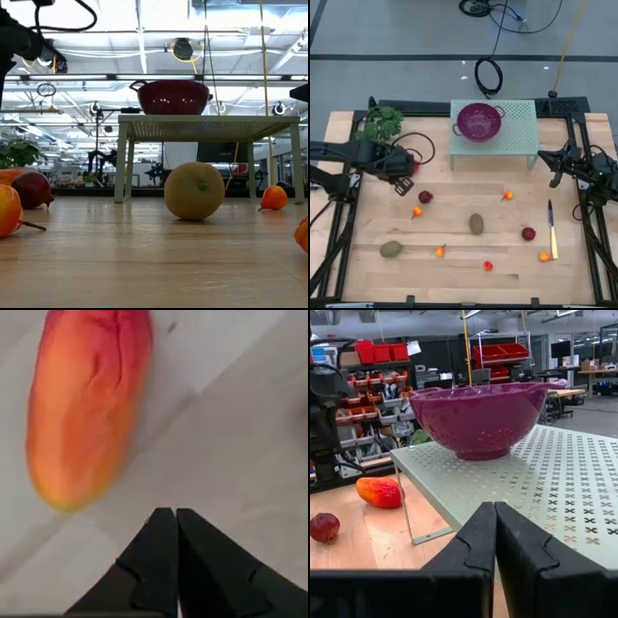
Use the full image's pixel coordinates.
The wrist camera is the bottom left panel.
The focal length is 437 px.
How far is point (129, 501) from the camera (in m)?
0.25
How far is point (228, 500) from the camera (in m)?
0.25
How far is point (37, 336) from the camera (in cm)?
24.8
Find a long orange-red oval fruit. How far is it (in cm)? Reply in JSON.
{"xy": [88, 383], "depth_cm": 19.3}
